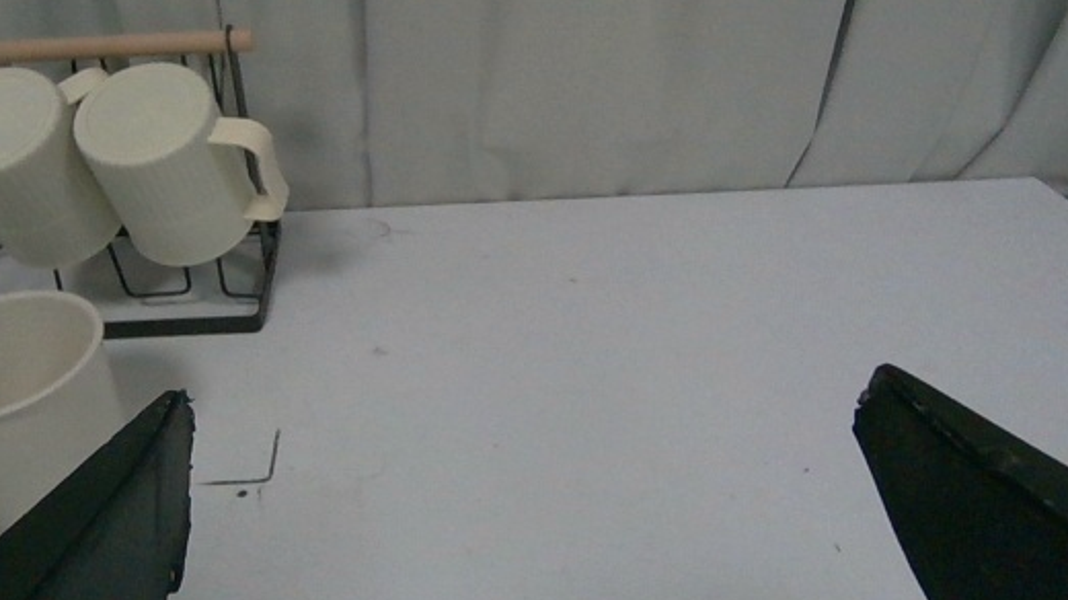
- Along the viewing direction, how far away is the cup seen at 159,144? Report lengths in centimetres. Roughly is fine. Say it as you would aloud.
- Forty-three centimetres.
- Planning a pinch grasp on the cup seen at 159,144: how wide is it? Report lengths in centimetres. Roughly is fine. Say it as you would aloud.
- Nine centimetres.
